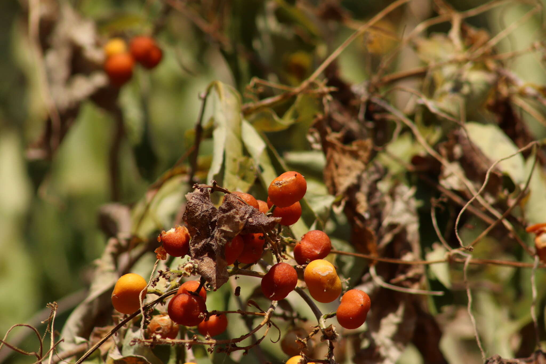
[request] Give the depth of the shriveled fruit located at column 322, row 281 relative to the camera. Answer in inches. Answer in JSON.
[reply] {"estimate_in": 4.8}
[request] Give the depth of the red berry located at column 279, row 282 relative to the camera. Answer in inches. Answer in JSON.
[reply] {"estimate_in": 4.7}
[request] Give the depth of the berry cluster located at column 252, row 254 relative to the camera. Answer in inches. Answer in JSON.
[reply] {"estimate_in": 4.8}
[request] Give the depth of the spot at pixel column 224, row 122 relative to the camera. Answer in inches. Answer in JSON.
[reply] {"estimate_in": 6.2}
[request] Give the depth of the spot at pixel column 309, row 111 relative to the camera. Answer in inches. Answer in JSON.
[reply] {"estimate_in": 6.8}
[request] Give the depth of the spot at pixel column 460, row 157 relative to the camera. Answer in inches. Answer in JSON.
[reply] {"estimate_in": 7.1}
